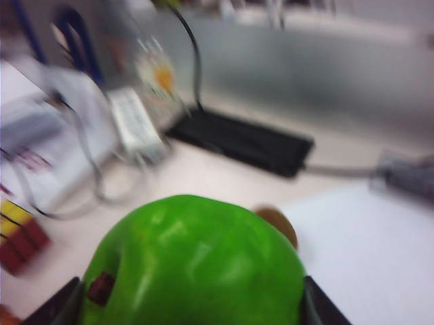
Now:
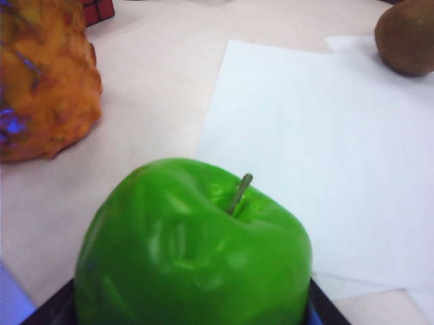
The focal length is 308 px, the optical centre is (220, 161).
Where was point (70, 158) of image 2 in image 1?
out of view
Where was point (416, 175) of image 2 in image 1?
out of view
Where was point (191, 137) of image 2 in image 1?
out of view
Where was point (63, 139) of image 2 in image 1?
out of view
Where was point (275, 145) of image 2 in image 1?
out of view
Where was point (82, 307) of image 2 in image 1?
on the gripper
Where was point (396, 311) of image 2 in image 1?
out of view
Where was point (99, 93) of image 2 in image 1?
out of view
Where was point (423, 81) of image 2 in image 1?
hidden
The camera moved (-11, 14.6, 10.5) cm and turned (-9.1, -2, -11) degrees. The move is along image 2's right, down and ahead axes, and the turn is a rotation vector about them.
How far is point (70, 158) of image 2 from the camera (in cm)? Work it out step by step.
In image 1: out of view, so can't triangulate
Depth by eye: about 19.6 cm
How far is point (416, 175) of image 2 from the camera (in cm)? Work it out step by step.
In image 1: out of view, so can't triangulate
Depth by eye: about 20.3 cm
